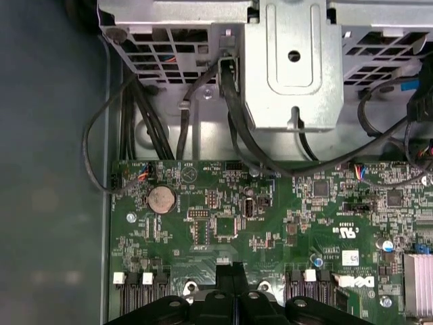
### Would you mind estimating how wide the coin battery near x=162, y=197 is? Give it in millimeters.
Around 22 mm, I'd say.

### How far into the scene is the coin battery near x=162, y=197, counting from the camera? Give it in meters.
Roughly 0.201 m from the viewpoint.

